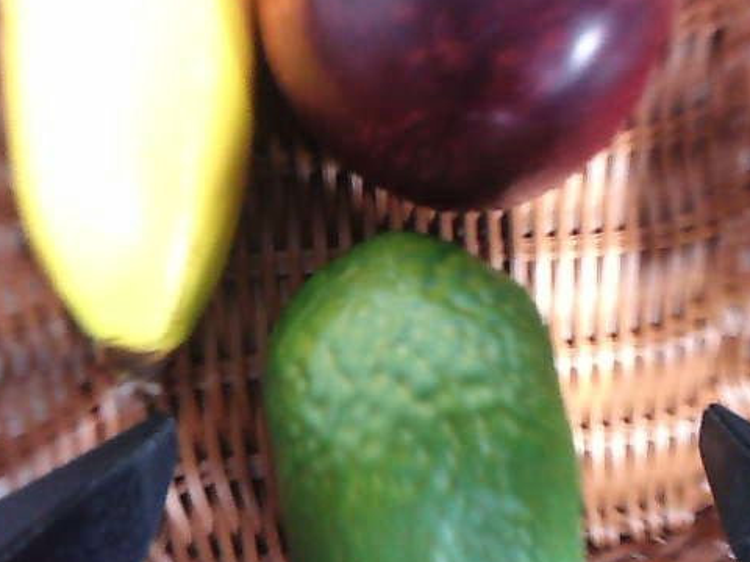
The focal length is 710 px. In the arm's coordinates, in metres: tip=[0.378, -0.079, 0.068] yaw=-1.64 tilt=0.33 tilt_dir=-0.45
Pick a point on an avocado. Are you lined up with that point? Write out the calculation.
Avocado: at (421, 431)
Spot straight below the gripper: (447, 428)
Offset right in the picture ≈ -0.005 m
Offset up in the picture ≈ 0.006 m
Picture right, in the arm's axes = (cos(yaw), sin(yaw)) = (cos(-1.64), sin(-1.64)) = (-0.069, -0.998)
Picture up, in the arm's axes = (-sin(yaw), cos(yaw)) = (0.998, -0.069)
Move = offset right * picture right + offset up * picture up = -0.005 * (-0.069, -0.998) + 0.006 * (0.998, -0.069) = (0.006, 0.005) m
Target = tip + move = (0.378, -0.079) + (0.006, 0.005) = (0.384, -0.074) m
Length of the move = sqrt(0.006^2 + 0.005^2) = 0.008 m
Lined up (within 0.02 m)? 0.008 < 0.02, so yes
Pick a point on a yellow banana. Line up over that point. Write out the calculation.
Yellow banana: at (117, 102)
Spot straight below the gripper: (447, 428)
Offset right in the picture ≈ -0.051 m
Offset up in the picture ≈ 0.056 m
Picture right, in the arm's axes = (cos(yaw), sin(yaw)) = (cos(-1.64), sin(-1.64)) = (-0.069, -0.998)
Picture up, in the arm's axes = (-sin(yaw), cos(yaw)) = (0.998, -0.069)
Move = offset right * picture right + offset up * picture up = -0.051 * (-0.069, -0.998) + 0.056 * (0.998, -0.069) = (0.059, 0.047) m
Target = tip + move = (0.378, -0.079) + (0.059, 0.047) = (0.437, -0.032) m
Length of the move = sqrt(0.059^2 + 0.047^2) = 0.075 m
Lined up before moving (within 0.02 m)? 0.075 >= 0.02, so no
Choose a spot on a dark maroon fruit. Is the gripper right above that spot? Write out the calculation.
Dark maroon fruit: at (463, 24)
Spot straight below the gripper: (447, 428)
Offset right in the picture ≈ 0.000 m
Offset up in the picture ≈ 0.063 m
Picture right, in the arm's axes = (cos(yaw), sin(yaw)) = (cos(-1.64), sin(-1.64)) = (-0.069, -0.998)
Picture up, in the arm's axes = (-sin(yaw), cos(yaw)) = (0.998, -0.069)
Move = offset right * picture right + offset up * picture up = 0.000 * (-0.069, -0.998) + 0.063 * (0.998, -0.069) = (0.063, -0.004) m
Target = tip + move = (0.378, -0.079) + (0.063, -0.004) = (0.441, -0.083) m
Length of the move = sqrt(0.063^2 + (-0.004)^2) = 0.063 m
Lined up (within 0.02 m)? 0.063 >= 0.02, so no
